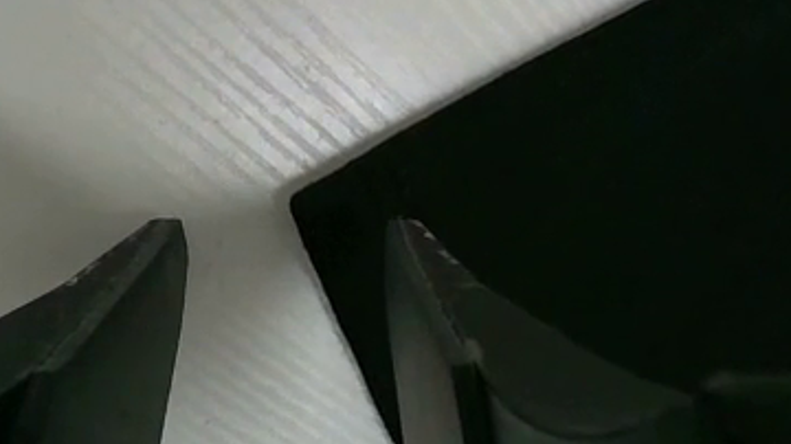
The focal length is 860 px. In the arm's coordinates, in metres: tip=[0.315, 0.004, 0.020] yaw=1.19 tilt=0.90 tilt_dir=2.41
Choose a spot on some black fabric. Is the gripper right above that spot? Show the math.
Black fabric: pixel (759, 174)
Spot straight below the gripper: (257, 229)
Offset right in the image ≈ 0.125 m
Offset up in the image ≈ 0.005 m
Image right, in the arm's axes = (cos(yaw), sin(yaw)) = (cos(1.19), sin(1.19)) = (0.372, 0.928)
Image up, in the arm's axes = (-sin(yaw), cos(yaw)) = (-0.928, 0.372)
Move = offset right × image right + offset up × image up = 0.125 × (0.372, 0.928) + 0.005 × (-0.928, 0.372) = (0.042, 0.118) m
Target = tip + move = (0.315, 0.004) + (0.042, 0.118) = (0.357, 0.122) m
Distance to move = √(0.042² + 0.118²) = 0.125 m
Lined up (within 0.02 m)? 0.125 ≥ 0.02, so no
